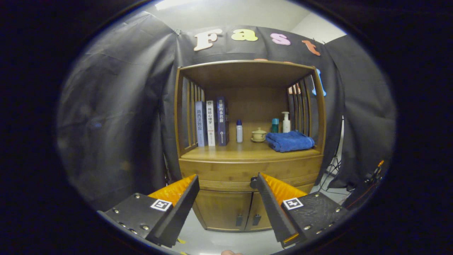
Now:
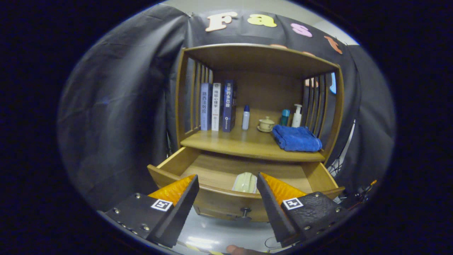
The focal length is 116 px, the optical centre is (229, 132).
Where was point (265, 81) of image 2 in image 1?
[252, 95]
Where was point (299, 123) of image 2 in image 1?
[289, 128]
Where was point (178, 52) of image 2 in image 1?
[169, 73]
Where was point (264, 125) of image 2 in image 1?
[257, 135]
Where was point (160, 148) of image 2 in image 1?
[158, 170]
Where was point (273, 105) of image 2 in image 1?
[262, 116]
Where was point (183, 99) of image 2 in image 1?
[181, 115]
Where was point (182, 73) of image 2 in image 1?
[178, 91]
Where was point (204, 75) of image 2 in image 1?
[196, 94]
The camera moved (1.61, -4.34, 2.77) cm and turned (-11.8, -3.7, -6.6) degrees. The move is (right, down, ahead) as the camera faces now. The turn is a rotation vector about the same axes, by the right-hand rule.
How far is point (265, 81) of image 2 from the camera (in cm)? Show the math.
Same point in image 1: (252, 95)
Lens distortion: too large to triangulate
Depth ≈ 58.4 cm
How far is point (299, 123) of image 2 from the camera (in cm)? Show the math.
Same point in image 1: (289, 128)
Lens distortion: too large to triangulate
Depth ≈ 52.1 cm
